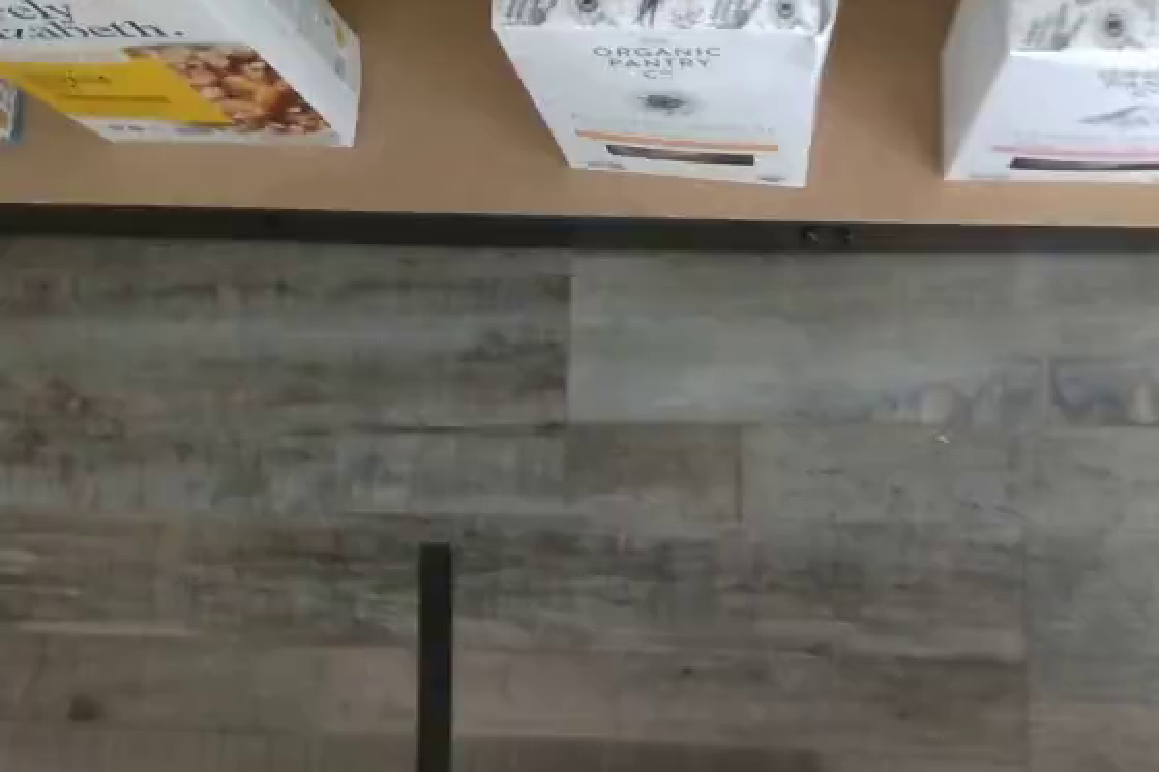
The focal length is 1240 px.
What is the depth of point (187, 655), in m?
0.694
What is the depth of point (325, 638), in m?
0.689
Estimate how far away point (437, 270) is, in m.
0.709
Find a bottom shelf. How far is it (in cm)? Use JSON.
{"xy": [437, 116], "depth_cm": 64.1}
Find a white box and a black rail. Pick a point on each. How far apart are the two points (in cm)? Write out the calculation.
White box: at (663, 36), depth ≈ 45.5 cm
Black rail: at (828, 232), depth ≈ 64.8 cm
Difference across the image ≈ 9.5 cm
Depth difference = 64.8 - 45.5 = 19.3 cm
Total distance = sqrt(difference across the image^2 + depth difference^2) = sqrt(9.5^2 + 19.3^2) = 21.5 cm
